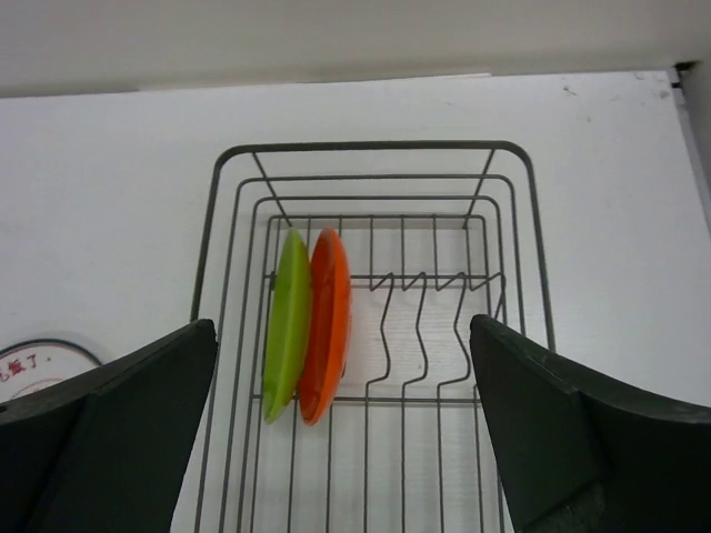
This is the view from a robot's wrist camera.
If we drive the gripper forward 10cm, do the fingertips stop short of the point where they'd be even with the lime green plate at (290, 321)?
No
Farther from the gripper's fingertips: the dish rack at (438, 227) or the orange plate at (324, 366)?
dish rack
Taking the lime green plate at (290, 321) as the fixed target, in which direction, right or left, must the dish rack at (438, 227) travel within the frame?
left
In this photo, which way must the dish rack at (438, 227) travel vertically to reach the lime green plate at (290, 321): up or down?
down
